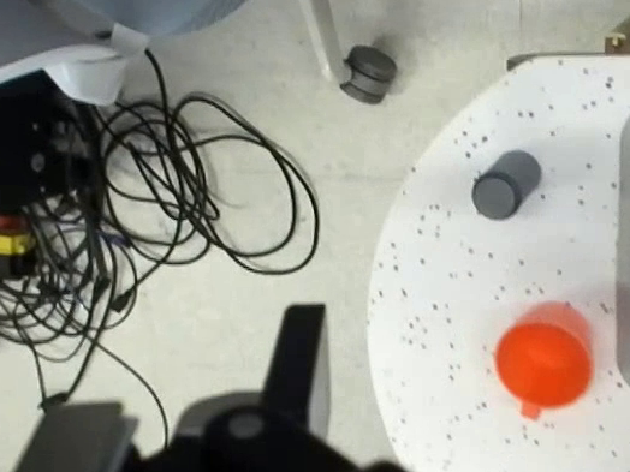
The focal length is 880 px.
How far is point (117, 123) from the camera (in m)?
1.33
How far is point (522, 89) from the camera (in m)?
0.51
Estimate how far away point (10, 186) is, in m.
1.23
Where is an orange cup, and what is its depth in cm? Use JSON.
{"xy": [547, 342], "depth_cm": 48.7}
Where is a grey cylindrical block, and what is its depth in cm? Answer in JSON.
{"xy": [504, 186], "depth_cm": 47.3}
